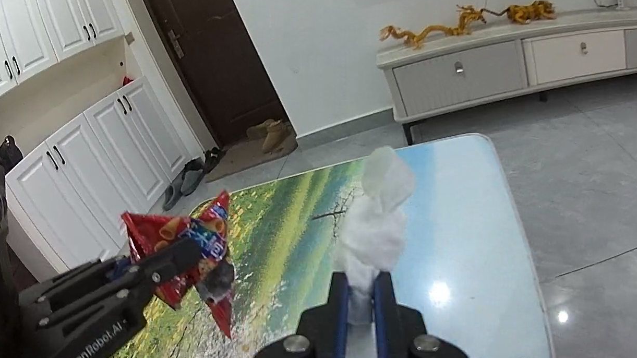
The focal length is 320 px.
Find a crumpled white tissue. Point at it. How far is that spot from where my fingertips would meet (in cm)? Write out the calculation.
Where the fingertips would meet: at (364, 285), depth ≈ 12.9 cm
Crumpled white tissue: at (377, 222), depth ≈ 12.4 cm
Ahead = object depth − fingertip depth = 12.4 − 12.9 = -0.5 cm
Right of the fingertips ≈ 0.5 cm
Down from the fingertips ≈ -2.7 cm
Total distance = √(ahead² + right² + down²) = √((-0.5)² + 0.5² + (-2.7)²) = 2.8 cm
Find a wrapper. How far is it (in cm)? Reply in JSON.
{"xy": [178, 231], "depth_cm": 17.4}
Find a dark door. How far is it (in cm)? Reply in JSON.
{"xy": [199, 28], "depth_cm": 193.5}
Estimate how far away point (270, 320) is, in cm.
31.1
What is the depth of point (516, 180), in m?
1.016
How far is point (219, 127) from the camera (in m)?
2.442
